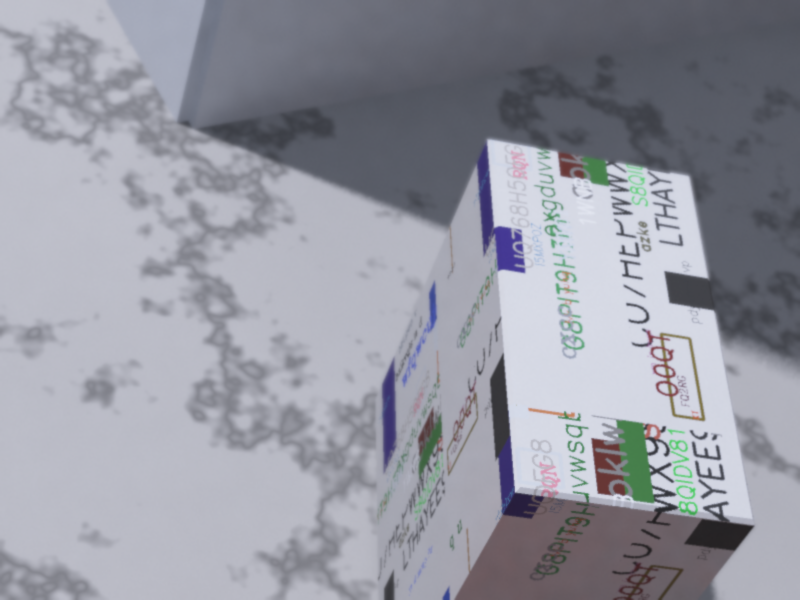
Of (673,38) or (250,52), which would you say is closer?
(250,52)

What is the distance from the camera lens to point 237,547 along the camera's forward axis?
396 millimetres

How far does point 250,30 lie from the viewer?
46.0 cm

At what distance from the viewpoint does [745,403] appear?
0.470 metres

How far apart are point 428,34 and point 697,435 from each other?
211 mm

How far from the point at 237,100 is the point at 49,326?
96 millimetres

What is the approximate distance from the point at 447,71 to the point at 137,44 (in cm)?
9.5

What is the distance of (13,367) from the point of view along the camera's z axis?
1.351ft

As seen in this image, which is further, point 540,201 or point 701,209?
point 701,209

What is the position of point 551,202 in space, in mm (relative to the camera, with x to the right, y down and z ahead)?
(32, -21, 356)

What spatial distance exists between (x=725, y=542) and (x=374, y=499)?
11.8 centimetres

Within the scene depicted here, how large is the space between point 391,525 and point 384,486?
0.016 m

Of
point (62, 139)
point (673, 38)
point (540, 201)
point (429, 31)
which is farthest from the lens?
point (673, 38)

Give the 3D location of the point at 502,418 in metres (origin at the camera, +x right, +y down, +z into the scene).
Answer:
(0.020, 0.023, 0.320)

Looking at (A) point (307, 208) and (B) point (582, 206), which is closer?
(B) point (582, 206)

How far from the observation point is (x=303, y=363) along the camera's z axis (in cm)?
43.7

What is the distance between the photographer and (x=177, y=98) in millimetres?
477

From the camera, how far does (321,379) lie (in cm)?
43.5

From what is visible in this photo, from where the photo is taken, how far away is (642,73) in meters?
0.553

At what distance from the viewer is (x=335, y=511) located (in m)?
0.410

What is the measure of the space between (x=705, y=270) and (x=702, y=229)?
0.160 meters

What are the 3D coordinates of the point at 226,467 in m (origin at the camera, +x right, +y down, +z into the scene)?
(-0.042, 0.041, 0.410)

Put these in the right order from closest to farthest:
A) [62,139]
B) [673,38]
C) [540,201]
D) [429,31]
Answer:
[540,201] < [62,139] < [429,31] < [673,38]
